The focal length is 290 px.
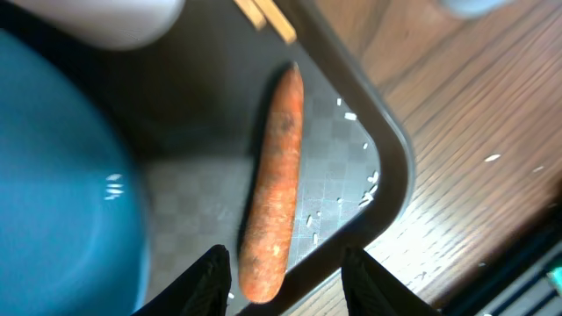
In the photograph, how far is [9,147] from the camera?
14.5 centimetres

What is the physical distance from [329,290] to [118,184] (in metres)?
0.147

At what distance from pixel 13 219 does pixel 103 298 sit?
6.4 centimetres

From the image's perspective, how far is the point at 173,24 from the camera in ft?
0.481

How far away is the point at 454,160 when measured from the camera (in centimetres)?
18.3

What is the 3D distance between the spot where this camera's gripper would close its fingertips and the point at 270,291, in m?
0.071

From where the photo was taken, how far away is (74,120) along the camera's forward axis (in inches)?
5.64

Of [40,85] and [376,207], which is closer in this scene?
[40,85]

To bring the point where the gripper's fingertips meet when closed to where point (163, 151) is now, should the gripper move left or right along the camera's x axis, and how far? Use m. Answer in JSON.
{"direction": "left", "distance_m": 0.065}

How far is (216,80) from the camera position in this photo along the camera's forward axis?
154 mm

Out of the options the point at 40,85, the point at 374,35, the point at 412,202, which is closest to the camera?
the point at 40,85

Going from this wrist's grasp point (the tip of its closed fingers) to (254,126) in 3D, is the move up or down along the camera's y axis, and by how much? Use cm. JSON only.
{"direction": "up", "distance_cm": 5.2}

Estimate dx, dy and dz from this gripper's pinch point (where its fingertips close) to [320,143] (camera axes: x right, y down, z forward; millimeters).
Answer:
(23, -43, 73)

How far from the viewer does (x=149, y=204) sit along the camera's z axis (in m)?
0.163

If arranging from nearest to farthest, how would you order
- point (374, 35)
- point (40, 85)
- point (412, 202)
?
point (40, 85)
point (374, 35)
point (412, 202)

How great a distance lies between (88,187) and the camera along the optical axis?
15.4cm

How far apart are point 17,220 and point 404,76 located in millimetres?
233

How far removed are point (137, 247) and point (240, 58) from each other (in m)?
0.117

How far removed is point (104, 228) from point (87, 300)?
43 millimetres

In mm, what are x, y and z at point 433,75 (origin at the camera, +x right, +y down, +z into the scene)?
(90, -50, 170)

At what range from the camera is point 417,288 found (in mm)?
199

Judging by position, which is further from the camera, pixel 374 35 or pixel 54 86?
pixel 374 35

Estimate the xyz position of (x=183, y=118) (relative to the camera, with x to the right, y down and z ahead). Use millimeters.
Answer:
(-54, -22, 156)

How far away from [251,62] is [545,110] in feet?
0.626

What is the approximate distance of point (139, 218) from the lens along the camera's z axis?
156 mm

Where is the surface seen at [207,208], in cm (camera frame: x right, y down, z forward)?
(-4.4, 2.9, 16.8)
